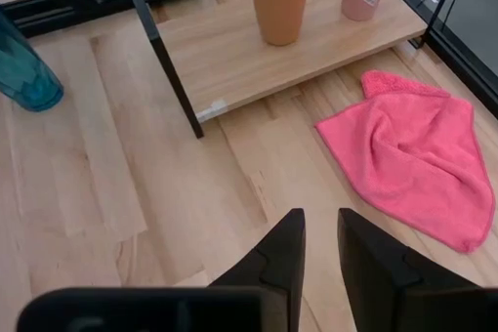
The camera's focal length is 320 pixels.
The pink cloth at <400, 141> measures 23.6cm across.
